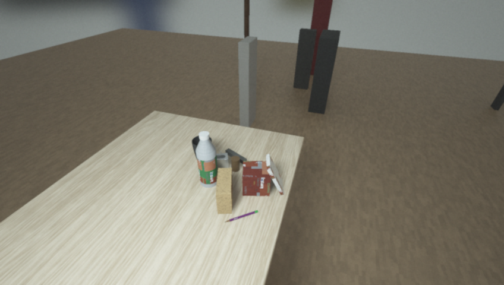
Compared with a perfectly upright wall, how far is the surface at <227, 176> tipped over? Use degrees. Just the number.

89

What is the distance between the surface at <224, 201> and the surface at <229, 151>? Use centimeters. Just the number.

28.5

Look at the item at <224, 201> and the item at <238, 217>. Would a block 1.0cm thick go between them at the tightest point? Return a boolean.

True

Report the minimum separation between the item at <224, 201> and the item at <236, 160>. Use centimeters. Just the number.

7.4

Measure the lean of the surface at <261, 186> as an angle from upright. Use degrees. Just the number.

0

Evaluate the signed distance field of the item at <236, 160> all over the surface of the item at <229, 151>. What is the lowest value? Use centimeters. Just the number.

2.2

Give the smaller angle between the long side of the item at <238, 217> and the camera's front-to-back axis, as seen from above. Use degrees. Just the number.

67

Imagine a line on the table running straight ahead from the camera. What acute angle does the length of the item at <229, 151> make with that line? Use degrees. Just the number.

48

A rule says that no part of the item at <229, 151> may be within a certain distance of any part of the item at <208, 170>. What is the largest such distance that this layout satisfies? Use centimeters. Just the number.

11.1

